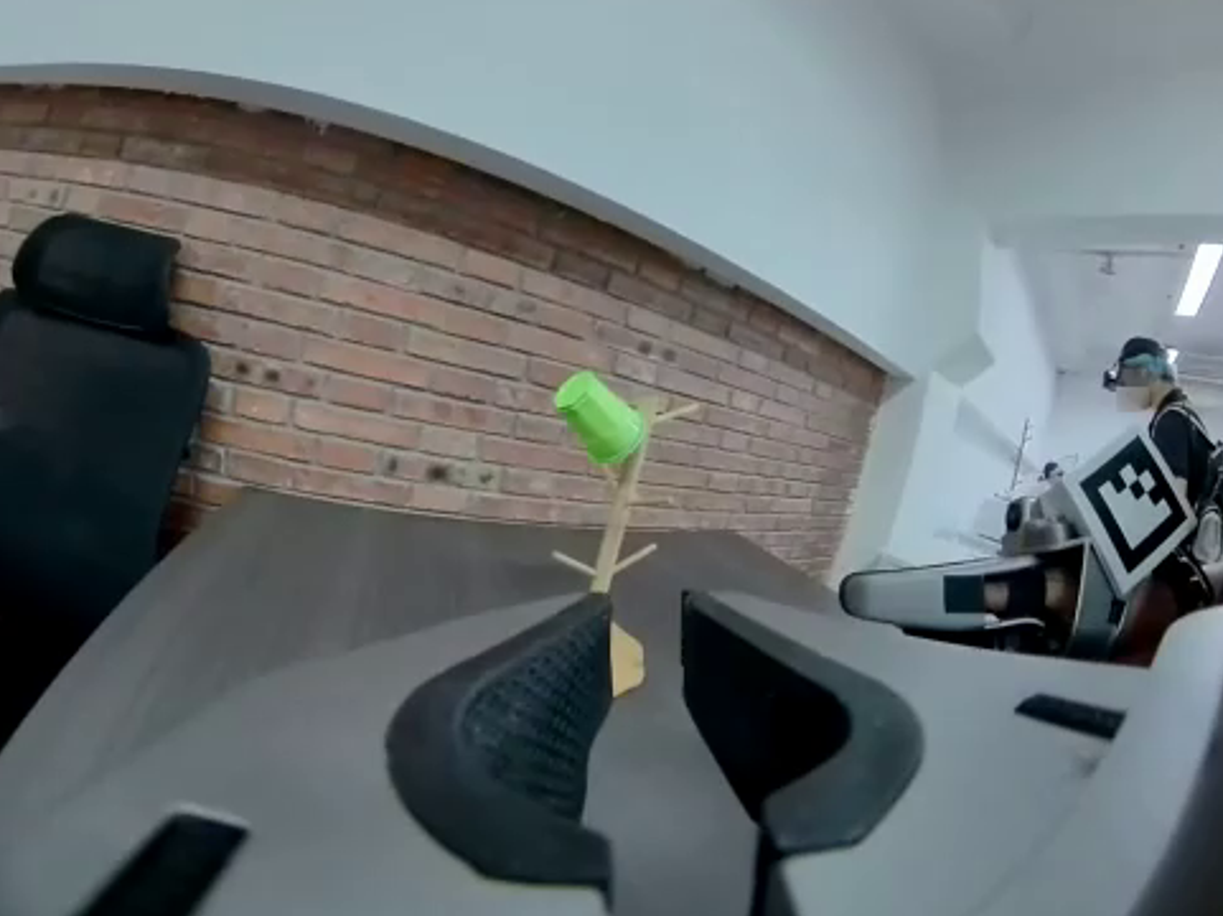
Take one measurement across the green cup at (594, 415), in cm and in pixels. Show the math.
Real size ≈ 9.4 cm
Edges: (563, 384), (630, 451)
Apparent size = √((630 - 563)² + (451 - 384)²) = 95 px
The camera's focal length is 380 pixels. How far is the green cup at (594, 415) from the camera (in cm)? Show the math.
Depth = focal length · real size / apparent size = 380 · 9.4 / 95 = 37.6 cm
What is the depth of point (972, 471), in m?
2.10
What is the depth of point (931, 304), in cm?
135.0
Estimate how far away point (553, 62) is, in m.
0.58
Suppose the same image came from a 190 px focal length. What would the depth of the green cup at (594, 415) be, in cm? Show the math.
Depth = focal length · real size / apparent size = 190 · 9.4 / 95 = 18.8 cm
